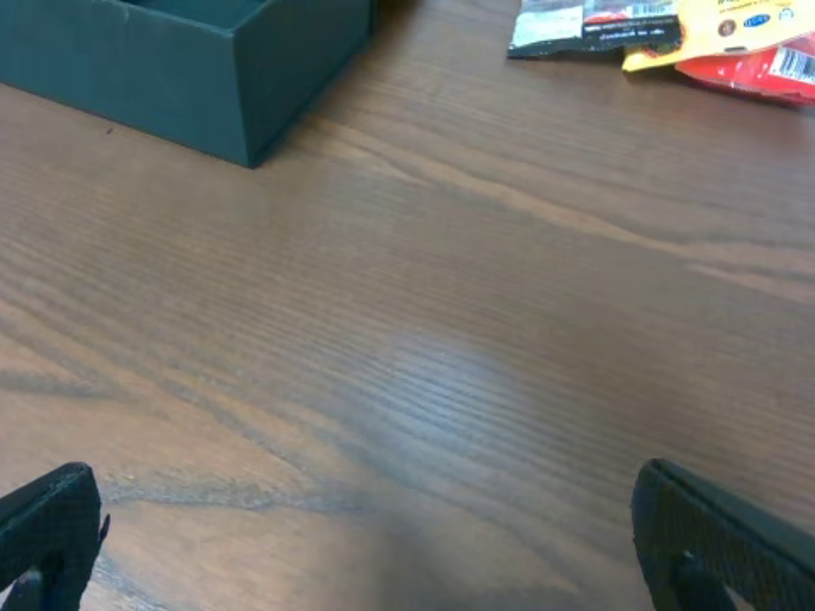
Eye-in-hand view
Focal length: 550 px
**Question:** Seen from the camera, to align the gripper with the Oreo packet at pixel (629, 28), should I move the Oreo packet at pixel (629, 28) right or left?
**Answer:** left

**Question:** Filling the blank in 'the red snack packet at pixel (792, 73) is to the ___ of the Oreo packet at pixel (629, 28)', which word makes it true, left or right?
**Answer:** right

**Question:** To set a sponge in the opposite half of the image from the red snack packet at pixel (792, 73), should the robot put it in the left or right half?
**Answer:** left

